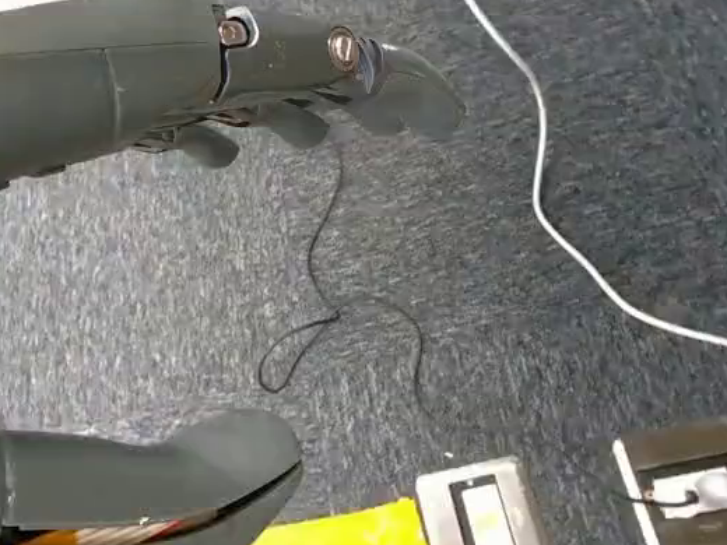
Q1. What's the distance from my viewpoint to pixel (59, 358)?
A1. About 0.874 metres

Q2. camera to pixel (547, 364) distance pls
A2. About 0.728 metres

Q3. the camera and pixel (274, 158) more than 0.4 metres apart? (yes/no)
A3. Yes

Q4. If I'm looking through this camera, how far away is pixel (132, 308)?
A4. About 0.874 metres

Q5. Tell me whether pixel (394, 528) is closer to the camera than pixel (362, 228). (yes/no)
A5. Yes

Q6. I want to know how far pixel (517, 461) is from the camera.
A6. About 0.700 metres

